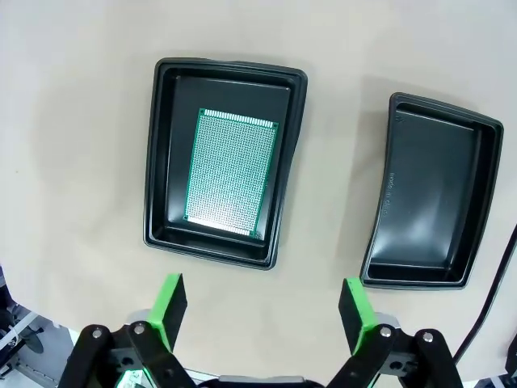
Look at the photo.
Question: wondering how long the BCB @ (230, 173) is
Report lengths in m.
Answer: 0.120

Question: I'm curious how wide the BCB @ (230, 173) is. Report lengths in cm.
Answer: 7.9

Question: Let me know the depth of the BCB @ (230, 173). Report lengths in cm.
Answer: 28.8

